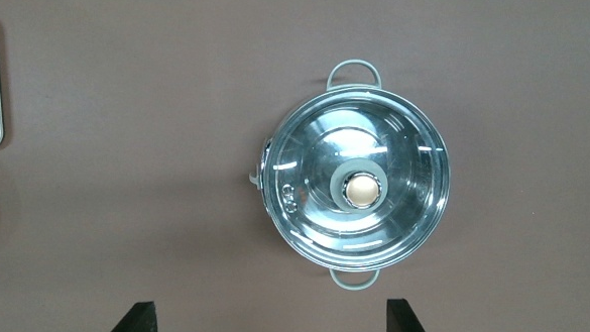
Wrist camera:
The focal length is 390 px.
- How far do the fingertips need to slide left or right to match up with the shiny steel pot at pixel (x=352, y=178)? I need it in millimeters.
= right: 77
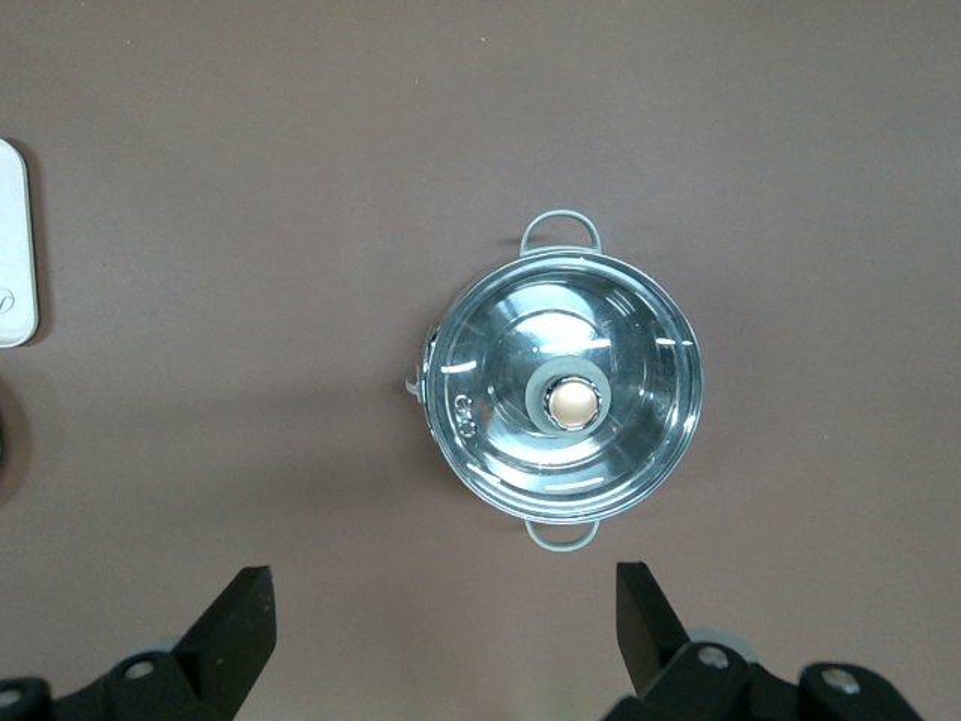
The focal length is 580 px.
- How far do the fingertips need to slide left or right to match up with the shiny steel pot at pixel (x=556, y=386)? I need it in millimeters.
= right: 70
